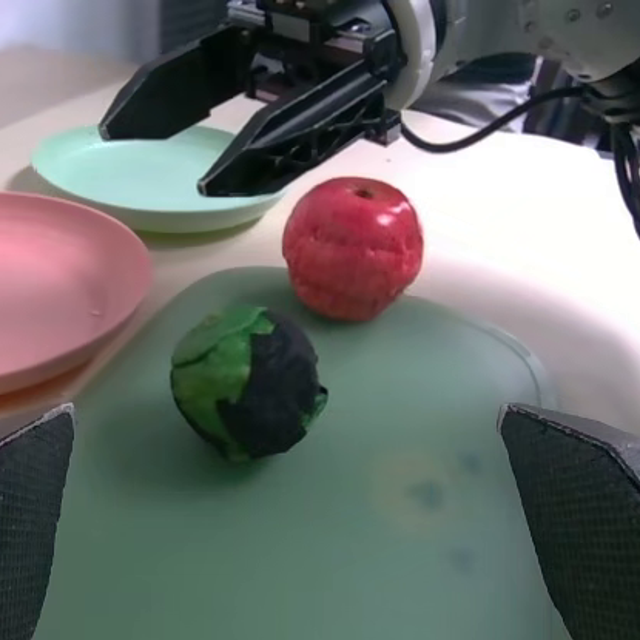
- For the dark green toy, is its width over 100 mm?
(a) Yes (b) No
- b
